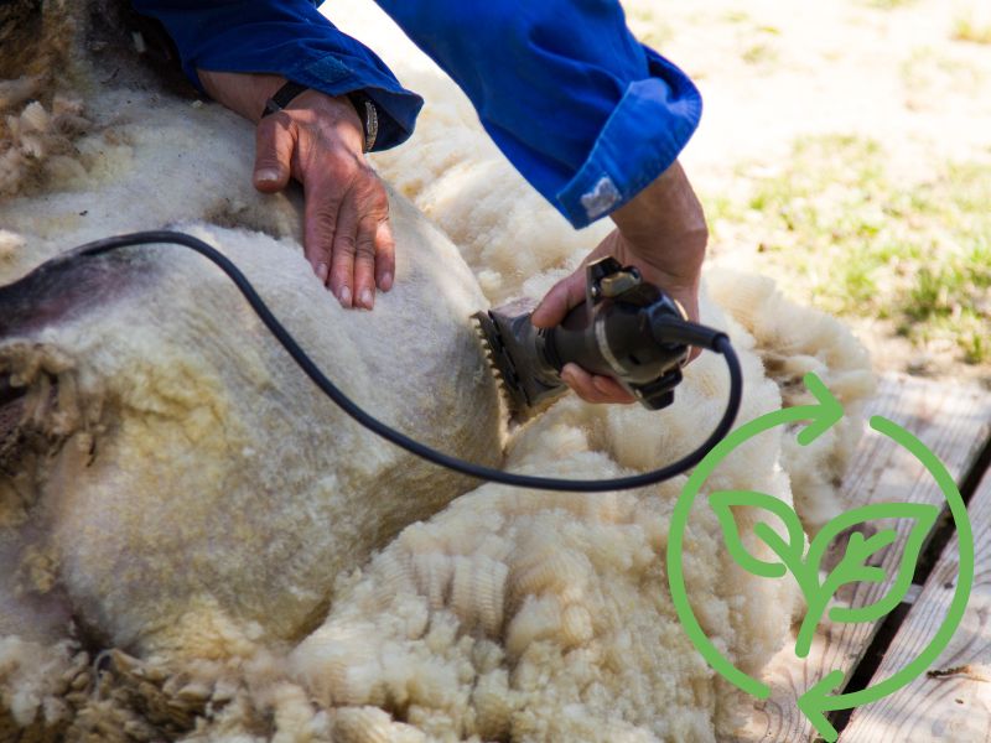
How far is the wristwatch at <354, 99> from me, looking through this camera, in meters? 1.256 meters, roughly.
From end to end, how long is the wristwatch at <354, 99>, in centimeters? 7.5 centimeters, roughly.
